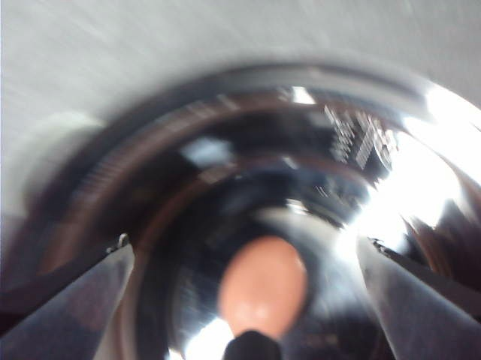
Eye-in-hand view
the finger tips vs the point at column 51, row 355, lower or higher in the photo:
higher
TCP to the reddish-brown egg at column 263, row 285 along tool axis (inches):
1.0
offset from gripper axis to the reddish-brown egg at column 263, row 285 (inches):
0.3 right; 1.6 down
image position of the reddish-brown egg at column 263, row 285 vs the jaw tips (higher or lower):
lower
